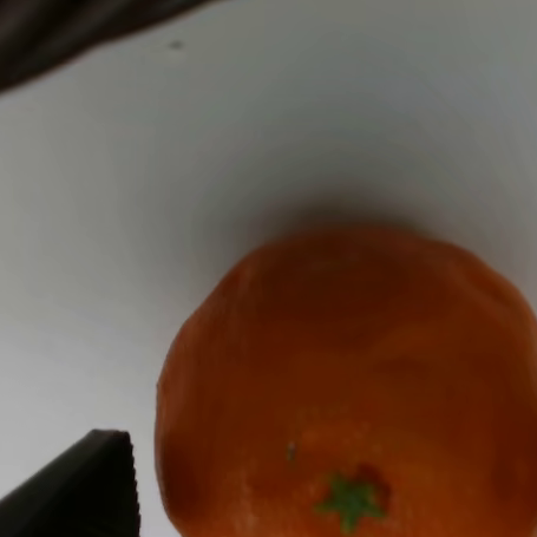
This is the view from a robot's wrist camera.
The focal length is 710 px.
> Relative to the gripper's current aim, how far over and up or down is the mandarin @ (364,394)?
Left 0.0 inches; up 0.7 inches.
